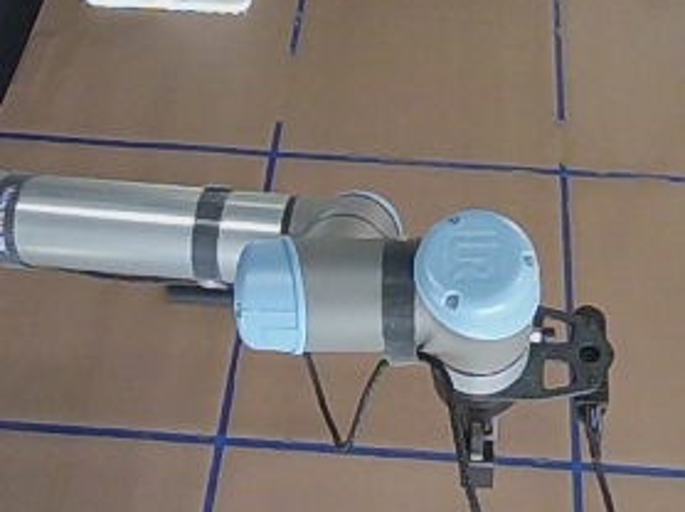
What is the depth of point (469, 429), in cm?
72.3
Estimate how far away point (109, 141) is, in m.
1.268
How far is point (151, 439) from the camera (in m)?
1.026
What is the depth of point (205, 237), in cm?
70.1
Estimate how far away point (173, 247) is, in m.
0.706
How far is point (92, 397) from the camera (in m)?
1.053
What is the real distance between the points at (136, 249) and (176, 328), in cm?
41.2
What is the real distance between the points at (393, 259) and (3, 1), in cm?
119.7
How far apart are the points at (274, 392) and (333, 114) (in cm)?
42.1
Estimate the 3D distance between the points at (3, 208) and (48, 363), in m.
0.426
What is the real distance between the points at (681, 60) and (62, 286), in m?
0.925
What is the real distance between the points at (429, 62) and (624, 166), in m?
0.322
